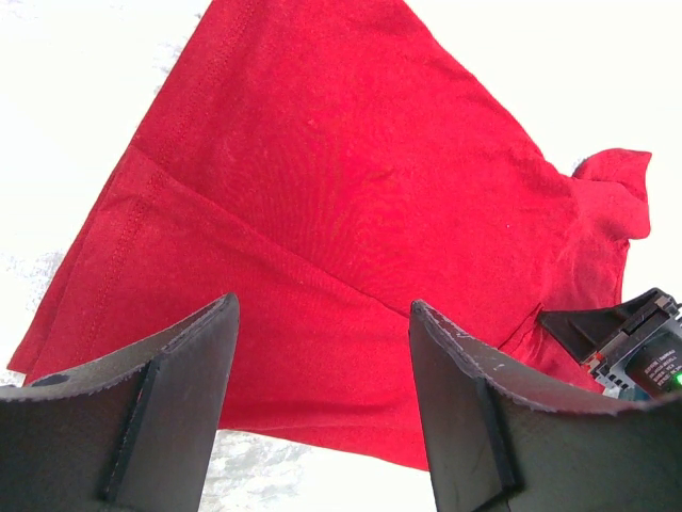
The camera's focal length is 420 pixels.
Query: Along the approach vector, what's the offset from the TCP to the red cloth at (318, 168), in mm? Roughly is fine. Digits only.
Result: 166
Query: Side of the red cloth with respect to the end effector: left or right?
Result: left
